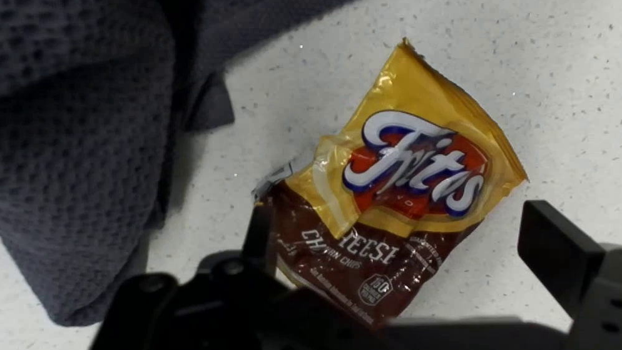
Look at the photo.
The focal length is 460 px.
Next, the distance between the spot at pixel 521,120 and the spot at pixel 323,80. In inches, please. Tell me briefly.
4.4 in

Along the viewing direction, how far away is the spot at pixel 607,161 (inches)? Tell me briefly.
Looks like 10.6 in.

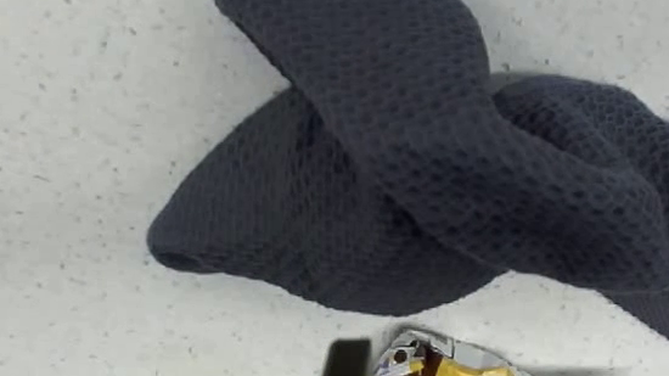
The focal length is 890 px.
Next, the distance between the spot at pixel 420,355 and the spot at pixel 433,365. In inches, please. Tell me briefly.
0.3 in

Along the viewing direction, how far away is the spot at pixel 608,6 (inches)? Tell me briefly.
Looks like 12.3 in.

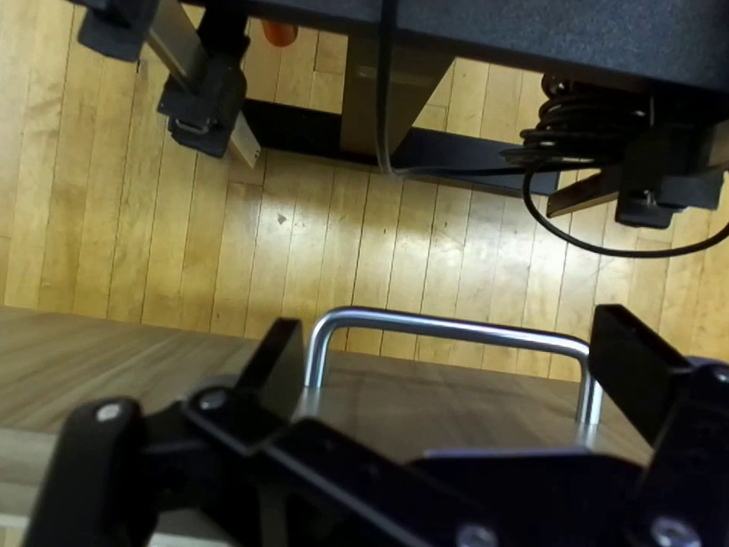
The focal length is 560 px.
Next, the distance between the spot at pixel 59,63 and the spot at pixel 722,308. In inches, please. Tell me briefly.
49.4 in

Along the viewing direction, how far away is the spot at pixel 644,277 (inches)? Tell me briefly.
Looks like 40.3 in.

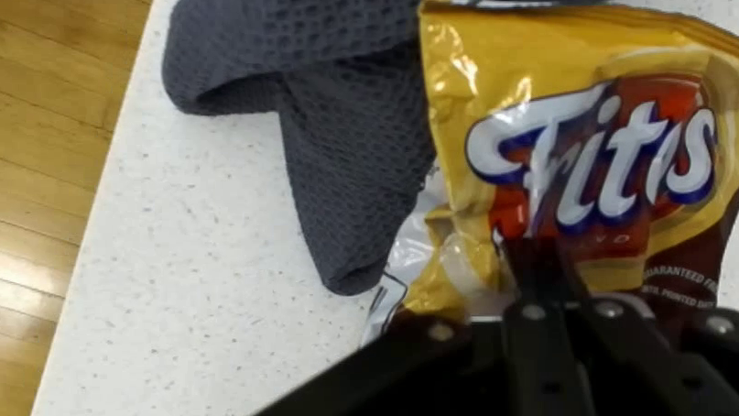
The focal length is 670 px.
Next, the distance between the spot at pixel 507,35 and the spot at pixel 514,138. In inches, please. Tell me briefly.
0.9 in

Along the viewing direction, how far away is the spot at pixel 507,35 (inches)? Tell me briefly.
Looks like 5.7 in.

